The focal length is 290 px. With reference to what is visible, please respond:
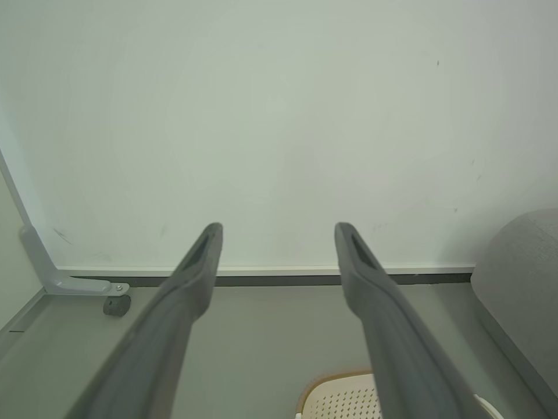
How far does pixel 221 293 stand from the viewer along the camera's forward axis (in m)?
0.788

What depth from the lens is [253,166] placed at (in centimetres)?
64.7

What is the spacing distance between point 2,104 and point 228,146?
1.554ft

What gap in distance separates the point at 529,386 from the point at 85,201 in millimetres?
1059

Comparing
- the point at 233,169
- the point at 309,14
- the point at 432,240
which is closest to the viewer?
the point at 309,14

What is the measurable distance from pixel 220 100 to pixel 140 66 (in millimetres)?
162

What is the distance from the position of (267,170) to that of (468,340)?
64.4cm

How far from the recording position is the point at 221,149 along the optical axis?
24.61 inches

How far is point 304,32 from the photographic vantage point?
529mm

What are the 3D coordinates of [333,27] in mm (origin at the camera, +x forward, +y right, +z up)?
(525, 102, 338)

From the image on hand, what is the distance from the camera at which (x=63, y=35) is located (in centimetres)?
50.9

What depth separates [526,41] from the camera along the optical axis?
54.1 cm

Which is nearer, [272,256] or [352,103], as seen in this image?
[352,103]

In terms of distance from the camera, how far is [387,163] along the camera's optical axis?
0.656 m

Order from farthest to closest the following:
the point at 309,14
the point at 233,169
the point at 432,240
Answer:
the point at 432,240 > the point at 233,169 > the point at 309,14

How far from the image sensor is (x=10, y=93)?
0.547 meters

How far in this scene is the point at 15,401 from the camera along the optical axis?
51.1cm

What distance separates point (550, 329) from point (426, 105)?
1.608 ft

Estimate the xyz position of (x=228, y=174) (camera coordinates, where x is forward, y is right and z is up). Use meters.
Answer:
(0.654, -0.115, 0.079)

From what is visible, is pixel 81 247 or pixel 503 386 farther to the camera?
pixel 81 247

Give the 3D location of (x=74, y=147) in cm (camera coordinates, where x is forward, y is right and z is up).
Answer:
(60.9, -44.9, 13.7)

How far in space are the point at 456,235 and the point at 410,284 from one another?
0.628ft

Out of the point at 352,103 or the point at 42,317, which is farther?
the point at 42,317
